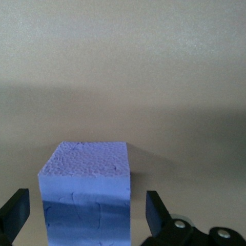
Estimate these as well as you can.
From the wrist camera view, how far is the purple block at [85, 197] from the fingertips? 45 mm
